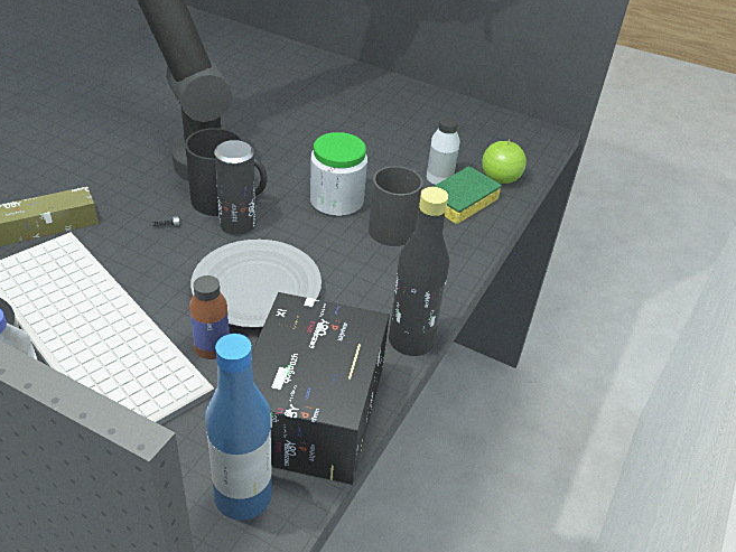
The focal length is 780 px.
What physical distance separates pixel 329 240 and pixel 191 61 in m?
0.320

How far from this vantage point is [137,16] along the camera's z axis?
64.56 inches

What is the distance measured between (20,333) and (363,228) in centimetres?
51.9

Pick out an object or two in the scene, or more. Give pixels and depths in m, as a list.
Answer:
- plate (259, 277): 1.066 m
- keyboard (95, 329): 0.956 m
- can (235, 187): 1.072 m
- box (319, 382): 0.816 m

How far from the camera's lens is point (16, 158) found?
1.235 m

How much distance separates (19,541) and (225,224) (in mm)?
613

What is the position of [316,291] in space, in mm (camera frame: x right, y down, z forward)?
(-68, 21, 1031)

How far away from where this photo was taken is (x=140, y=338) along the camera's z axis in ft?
3.118

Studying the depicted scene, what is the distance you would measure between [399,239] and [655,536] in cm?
52.2

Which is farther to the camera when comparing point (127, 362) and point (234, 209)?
point (234, 209)

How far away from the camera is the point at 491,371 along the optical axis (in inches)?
72.60

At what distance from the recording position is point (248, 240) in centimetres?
109.8

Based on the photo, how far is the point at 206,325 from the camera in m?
0.915

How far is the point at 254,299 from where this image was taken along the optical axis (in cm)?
103.3

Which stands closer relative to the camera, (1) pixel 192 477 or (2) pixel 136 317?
(1) pixel 192 477

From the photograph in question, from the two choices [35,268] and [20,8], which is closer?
[35,268]

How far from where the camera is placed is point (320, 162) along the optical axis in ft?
3.707

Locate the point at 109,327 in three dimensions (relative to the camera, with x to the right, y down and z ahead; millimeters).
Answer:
(-319, 63, 960)
